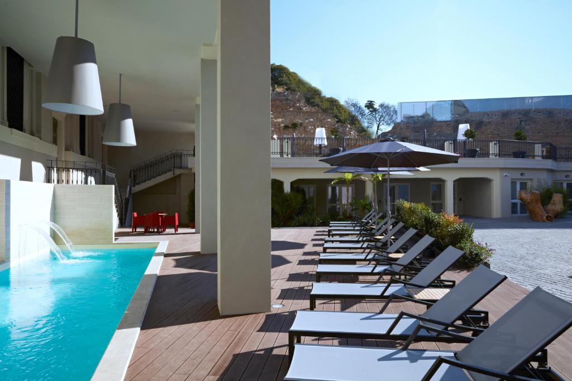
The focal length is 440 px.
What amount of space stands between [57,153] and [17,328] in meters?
12.2

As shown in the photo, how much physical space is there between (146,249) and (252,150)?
810 centimetres

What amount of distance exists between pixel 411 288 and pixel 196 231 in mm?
11715

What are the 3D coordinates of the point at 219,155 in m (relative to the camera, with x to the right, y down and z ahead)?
(-0.81, -0.42, 5.29)

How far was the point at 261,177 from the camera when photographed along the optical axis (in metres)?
5.28

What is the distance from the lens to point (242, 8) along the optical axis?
17.1ft

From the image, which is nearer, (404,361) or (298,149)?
(404,361)

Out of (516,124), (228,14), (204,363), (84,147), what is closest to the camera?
(204,363)

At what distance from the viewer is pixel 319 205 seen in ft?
82.8

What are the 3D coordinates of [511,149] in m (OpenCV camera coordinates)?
(16.63, -3.01, 32.12)

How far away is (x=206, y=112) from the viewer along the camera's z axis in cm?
1042

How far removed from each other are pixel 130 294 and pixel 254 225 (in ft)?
9.92

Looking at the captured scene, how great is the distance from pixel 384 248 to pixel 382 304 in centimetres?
294

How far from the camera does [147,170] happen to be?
2553 centimetres

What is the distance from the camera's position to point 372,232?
10.6 m

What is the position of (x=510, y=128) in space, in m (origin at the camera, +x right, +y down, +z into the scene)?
(25.81, -7.20, 50.12)

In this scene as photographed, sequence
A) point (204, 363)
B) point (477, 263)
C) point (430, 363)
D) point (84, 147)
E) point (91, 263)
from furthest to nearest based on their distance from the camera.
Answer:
point (84, 147)
point (91, 263)
point (477, 263)
point (204, 363)
point (430, 363)

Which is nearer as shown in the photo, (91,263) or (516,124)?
(91,263)

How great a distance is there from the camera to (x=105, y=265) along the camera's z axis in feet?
32.0

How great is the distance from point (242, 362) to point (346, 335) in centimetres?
94

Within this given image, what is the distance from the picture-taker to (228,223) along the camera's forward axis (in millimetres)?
5219

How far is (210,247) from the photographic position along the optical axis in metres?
10.5

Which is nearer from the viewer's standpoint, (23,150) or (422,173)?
(23,150)
